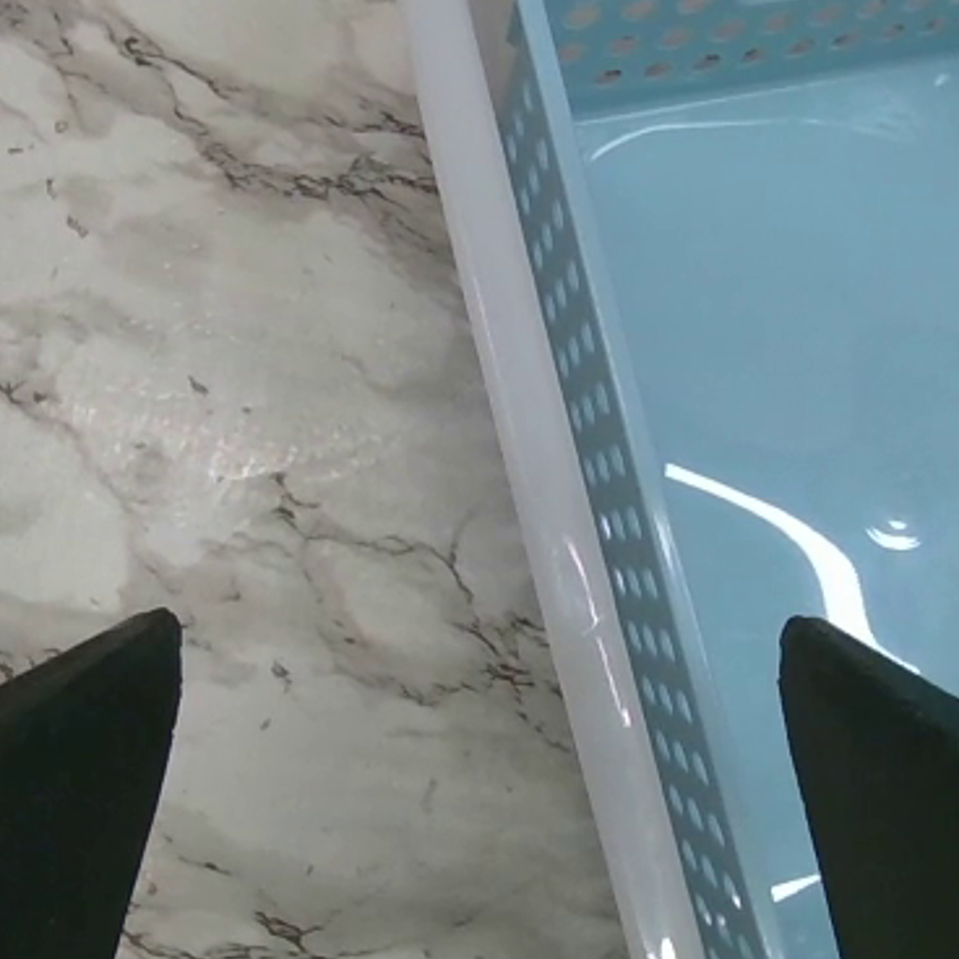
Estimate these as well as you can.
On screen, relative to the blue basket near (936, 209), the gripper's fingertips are lower.
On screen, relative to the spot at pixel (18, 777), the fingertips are higher.
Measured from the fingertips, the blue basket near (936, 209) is 25 centimetres away.
